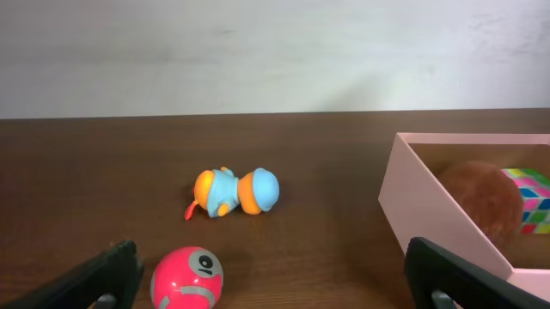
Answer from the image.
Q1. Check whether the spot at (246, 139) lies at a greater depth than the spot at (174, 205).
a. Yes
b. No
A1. a.

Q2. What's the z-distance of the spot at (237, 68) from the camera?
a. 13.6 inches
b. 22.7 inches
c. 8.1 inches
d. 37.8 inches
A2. b.

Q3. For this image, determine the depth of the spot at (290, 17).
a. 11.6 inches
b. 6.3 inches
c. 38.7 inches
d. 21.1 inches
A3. d.

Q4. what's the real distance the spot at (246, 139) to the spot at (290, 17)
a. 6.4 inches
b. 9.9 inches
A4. b.

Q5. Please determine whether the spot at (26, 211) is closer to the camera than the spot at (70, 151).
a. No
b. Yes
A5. b.

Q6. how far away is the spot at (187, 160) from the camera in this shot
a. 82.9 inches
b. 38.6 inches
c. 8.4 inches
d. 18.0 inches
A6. d.

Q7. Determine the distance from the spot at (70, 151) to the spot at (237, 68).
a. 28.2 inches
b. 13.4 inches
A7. b.

